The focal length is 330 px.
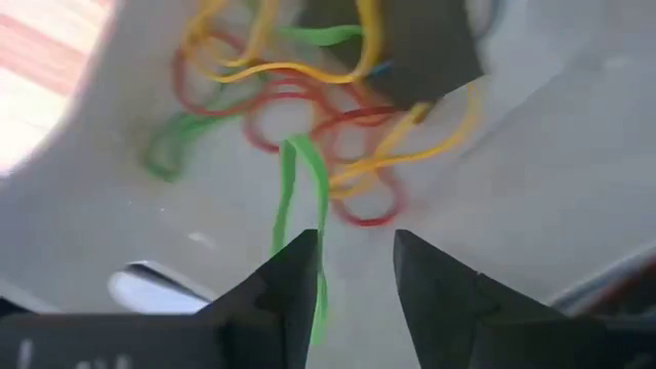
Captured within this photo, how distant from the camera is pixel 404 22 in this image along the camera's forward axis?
0.096 meters

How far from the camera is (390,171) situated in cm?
16.3

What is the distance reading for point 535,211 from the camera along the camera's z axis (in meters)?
0.111

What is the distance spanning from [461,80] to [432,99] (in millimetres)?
11

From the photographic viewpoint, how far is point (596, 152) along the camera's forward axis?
0.342ft

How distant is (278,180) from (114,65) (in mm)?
89

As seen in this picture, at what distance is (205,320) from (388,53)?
9.3 centimetres

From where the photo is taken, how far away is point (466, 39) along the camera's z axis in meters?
0.097

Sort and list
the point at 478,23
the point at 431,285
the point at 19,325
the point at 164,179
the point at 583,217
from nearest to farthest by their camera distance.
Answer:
the point at 19,325
the point at 431,285
the point at 583,217
the point at 478,23
the point at 164,179

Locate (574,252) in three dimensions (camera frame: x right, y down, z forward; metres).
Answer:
(0.073, 0.021, 0.097)

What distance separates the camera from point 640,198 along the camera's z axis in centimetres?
9.2

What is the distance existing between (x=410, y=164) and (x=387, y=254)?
0.149 feet

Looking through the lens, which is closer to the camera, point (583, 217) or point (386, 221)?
point (583, 217)

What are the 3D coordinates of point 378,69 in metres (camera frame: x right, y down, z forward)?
(0.017, -0.037, 0.107)

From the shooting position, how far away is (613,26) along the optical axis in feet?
0.390

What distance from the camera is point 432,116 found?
14.7 cm

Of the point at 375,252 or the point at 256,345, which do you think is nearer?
the point at 256,345

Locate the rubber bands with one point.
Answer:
(308,113)
